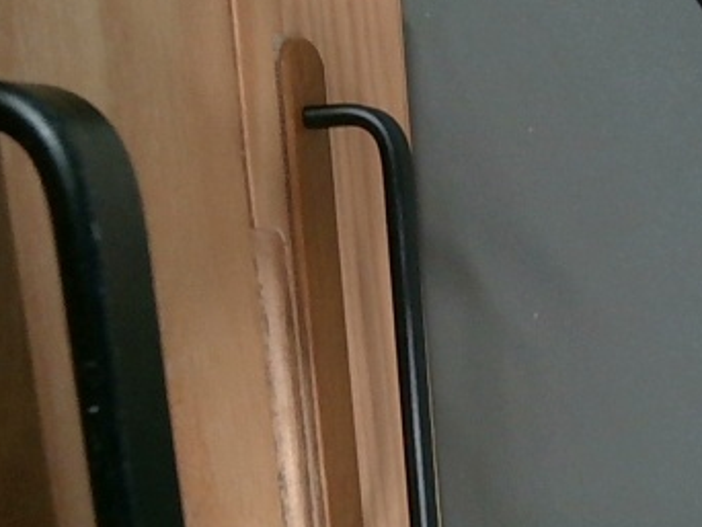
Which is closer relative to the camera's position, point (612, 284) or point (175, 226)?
point (175, 226)

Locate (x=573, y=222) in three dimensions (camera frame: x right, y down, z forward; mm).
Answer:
(104, -19, 361)

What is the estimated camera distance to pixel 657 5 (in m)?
0.333

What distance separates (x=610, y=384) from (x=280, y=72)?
8.71 inches

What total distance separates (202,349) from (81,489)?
0.174 ft

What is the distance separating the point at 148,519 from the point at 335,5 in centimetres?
22.0

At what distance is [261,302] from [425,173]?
17.2 cm

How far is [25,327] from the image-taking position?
143 millimetres

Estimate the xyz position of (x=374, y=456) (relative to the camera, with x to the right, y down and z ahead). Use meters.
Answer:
(0.009, 0.072, 0.294)

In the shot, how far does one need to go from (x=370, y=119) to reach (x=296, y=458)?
10.8cm

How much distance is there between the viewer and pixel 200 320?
20.1 cm

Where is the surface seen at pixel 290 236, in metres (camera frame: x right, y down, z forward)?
(-0.018, -0.008, 0.248)

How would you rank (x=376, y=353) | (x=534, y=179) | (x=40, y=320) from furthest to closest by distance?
1. (x=534, y=179)
2. (x=376, y=353)
3. (x=40, y=320)

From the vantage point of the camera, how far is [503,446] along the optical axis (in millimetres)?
390

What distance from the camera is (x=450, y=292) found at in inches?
15.28

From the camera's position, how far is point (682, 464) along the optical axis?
0.359m

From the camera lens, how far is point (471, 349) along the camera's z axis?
1.275 feet

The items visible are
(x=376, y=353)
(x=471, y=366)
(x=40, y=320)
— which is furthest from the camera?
(x=471, y=366)

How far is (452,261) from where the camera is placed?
0.385 meters

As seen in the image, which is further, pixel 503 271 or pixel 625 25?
pixel 503 271

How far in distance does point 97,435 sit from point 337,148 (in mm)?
178

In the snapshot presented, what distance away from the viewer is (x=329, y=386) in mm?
266
